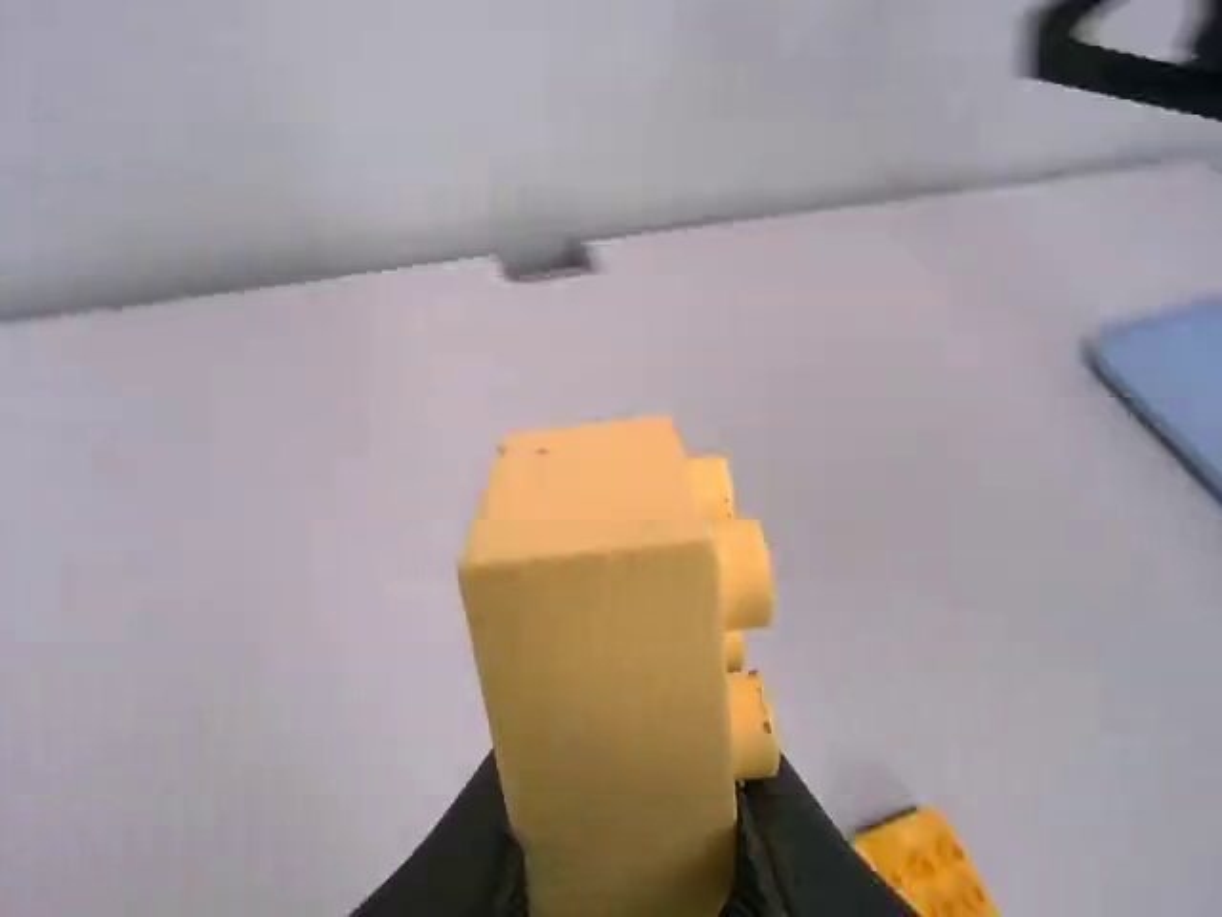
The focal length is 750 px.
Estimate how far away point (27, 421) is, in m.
0.362
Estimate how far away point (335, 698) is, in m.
0.317
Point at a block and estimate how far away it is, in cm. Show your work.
Position in the image: (600, 577)
Edges: (478, 667), (728, 667)
Size in pixels = 728 - 478 = 250 px
Real size: about 1.8 cm
Depth = focal length * real size / size in pixels = 750 * 1.8 / 250 = 5.4 cm
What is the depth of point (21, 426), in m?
0.360
